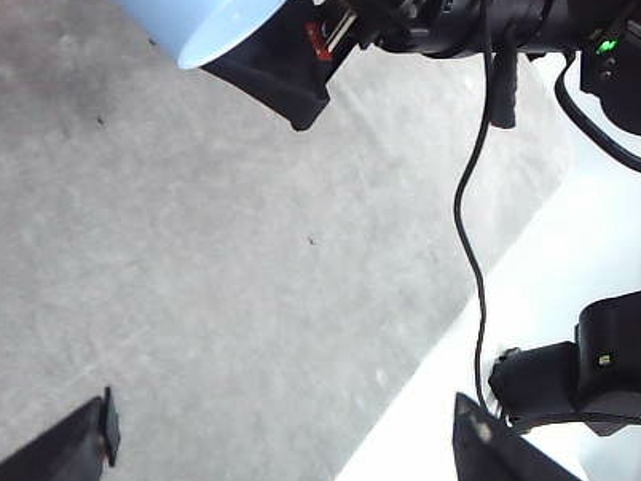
### Can you tell me whether pixel column 310, row 441 or pixel column 442, row 277 is closer to the camera?
Pixel column 310, row 441

### Tell which is farther away: pixel column 332, row 292 or pixel column 429, row 86.
Pixel column 429, row 86

### Of pixel column 531, row 379 and pixel column 519, row 336, is the latter farther from the camera?
Yes

